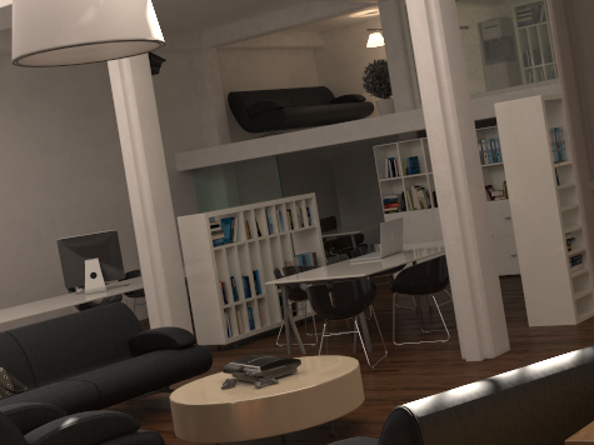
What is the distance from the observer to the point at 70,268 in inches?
672

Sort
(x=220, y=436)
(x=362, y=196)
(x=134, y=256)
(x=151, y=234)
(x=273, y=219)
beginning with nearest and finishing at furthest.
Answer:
1. (x=220, y=436)
2. (x=151, y=234)
3. (x=273, y=219)
4. (x=134, y=256)
5. (x=362, y=196)

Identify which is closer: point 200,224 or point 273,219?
point 200,224

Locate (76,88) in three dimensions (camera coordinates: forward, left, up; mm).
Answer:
(20372, 3939, 2431)

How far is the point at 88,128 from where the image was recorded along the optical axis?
806 inches

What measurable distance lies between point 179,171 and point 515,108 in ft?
34.3

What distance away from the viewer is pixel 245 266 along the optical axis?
51.8ft

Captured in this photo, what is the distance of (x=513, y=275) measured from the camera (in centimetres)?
1818

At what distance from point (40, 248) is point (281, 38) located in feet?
25.1

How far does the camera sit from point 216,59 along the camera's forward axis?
22.7m

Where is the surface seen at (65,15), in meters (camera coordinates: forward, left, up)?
(9.79, 2.00, 1.80)

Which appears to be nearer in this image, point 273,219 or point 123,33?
point 123,33

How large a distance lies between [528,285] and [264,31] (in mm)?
9957

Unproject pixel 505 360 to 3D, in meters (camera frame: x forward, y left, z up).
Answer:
(11.39, -2.16, -1.43)

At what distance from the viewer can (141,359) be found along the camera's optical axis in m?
11.8

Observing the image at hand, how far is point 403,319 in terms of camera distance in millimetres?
15464

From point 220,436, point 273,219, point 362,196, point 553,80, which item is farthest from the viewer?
point 362,196

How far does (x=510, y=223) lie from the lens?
17883 mm

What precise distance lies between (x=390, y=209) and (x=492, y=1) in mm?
3994

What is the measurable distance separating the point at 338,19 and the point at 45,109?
268 inches

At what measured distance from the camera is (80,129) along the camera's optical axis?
2035 cm

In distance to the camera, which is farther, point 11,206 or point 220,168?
point 220,168

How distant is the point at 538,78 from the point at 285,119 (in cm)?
594
